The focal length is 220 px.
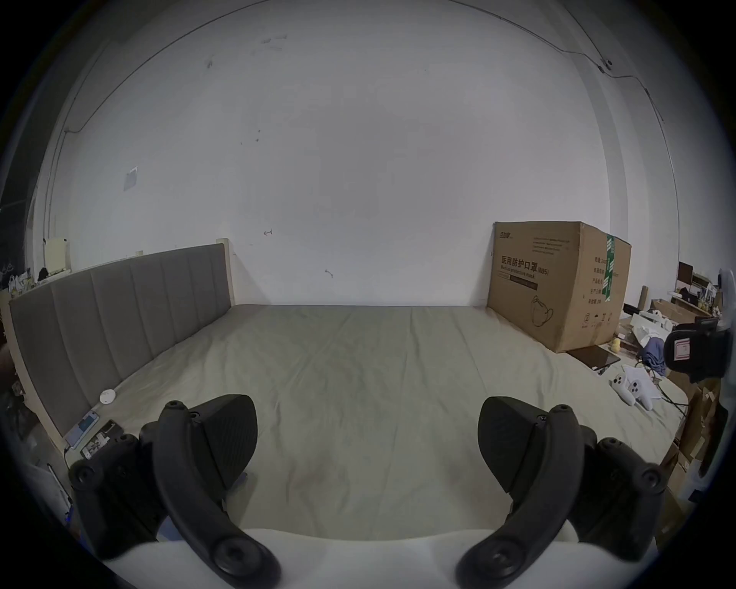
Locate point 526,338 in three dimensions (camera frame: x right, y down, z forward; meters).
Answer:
(0.652, 0.179, 0.736)

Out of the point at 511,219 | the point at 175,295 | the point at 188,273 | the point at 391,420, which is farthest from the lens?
the point at 511,219

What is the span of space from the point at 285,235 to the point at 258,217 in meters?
0.192

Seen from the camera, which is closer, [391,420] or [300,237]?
[391,420]

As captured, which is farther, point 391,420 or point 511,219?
point 511,219

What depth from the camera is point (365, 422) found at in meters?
0.394

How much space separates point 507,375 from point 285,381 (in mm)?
611

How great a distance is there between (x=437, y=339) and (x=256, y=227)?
3.425 feet

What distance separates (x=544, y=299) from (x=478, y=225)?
0.558 metres

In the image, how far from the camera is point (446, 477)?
0.259 m

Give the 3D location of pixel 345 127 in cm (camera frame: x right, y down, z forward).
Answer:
(-12.0, -87.6, 91.1)

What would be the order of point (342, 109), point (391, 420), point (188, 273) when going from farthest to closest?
point (342, 109), point (188, 273), point (391, 420)

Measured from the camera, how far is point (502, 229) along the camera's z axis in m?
1.003

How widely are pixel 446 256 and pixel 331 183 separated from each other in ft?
2.337

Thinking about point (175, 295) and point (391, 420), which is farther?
point (175, 295)

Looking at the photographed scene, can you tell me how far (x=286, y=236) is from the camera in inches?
41.98

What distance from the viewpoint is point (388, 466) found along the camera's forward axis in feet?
0.953

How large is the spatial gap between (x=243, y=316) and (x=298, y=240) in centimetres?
47.7

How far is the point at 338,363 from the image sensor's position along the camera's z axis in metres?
0.604

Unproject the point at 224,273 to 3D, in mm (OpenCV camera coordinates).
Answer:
(-785, -120, 1024)

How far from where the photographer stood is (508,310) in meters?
0.971

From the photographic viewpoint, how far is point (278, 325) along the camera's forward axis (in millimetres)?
858

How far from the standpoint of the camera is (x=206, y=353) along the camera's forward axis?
1.926 ft
